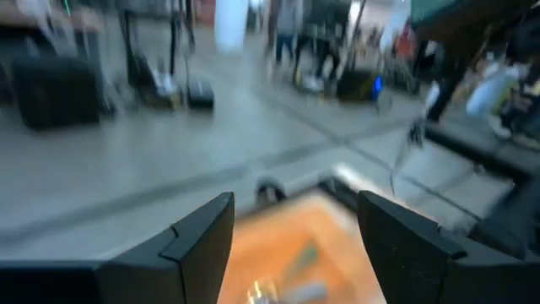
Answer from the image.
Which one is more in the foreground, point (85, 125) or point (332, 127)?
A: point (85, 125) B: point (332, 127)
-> A
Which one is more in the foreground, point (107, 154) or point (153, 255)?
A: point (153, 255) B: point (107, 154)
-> A
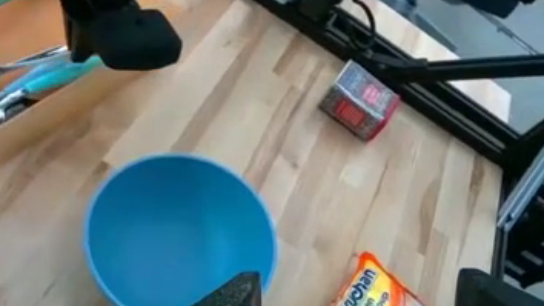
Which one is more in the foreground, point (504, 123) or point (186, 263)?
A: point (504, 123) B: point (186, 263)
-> B
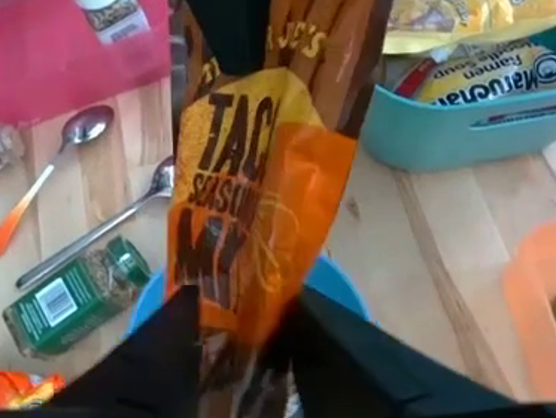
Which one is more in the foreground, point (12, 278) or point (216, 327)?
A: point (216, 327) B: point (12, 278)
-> A
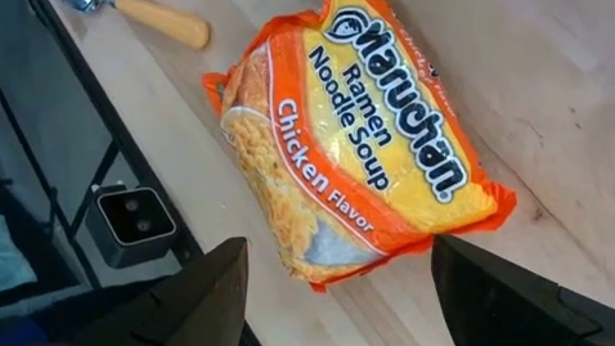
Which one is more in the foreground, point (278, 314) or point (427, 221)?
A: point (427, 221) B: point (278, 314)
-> A
